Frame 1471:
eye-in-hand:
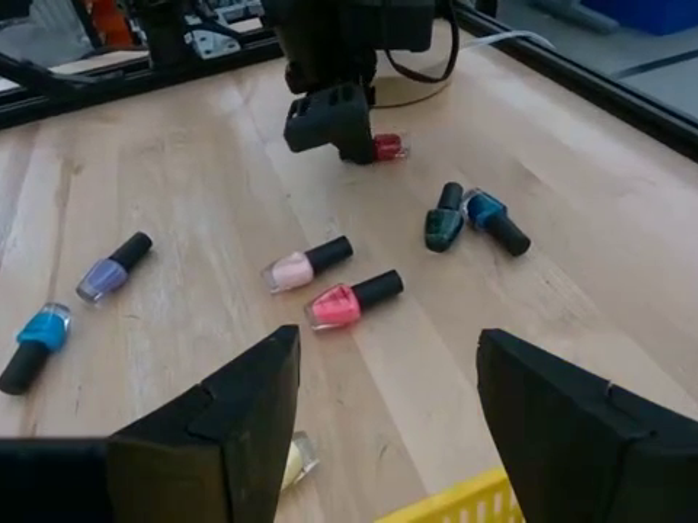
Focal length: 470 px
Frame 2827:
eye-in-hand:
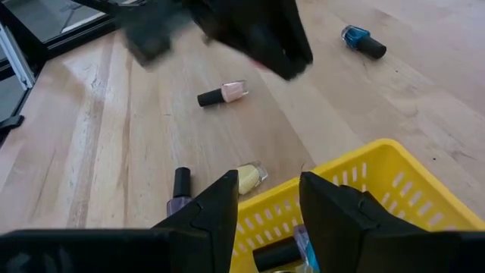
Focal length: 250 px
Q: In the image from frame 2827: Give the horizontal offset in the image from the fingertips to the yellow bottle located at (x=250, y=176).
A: Left: 0.5 centimetres
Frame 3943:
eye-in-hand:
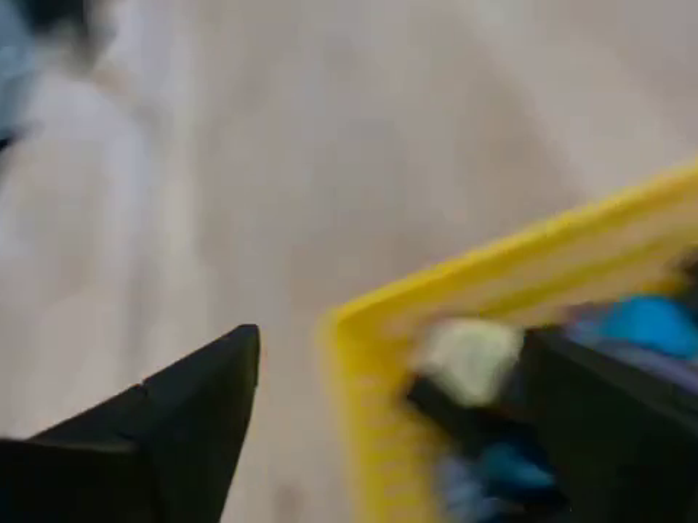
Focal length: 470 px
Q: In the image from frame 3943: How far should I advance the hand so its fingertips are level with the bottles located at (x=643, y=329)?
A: 3.0 centimetres
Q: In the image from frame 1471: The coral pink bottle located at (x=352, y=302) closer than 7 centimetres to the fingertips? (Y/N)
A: N
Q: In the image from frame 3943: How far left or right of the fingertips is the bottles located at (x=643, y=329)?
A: Right: 8.2 centimetres
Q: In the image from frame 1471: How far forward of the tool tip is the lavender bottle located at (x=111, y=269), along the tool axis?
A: 20.8 centimetres
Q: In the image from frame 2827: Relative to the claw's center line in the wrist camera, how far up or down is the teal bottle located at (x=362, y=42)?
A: Up: 6.0 centimetres
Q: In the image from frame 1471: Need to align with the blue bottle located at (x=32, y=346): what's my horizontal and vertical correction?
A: Left: 20.1 centimetres, down: 9.3 centimetres
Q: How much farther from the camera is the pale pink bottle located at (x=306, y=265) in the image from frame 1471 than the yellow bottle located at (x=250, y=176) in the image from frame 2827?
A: 9.6 centimetres
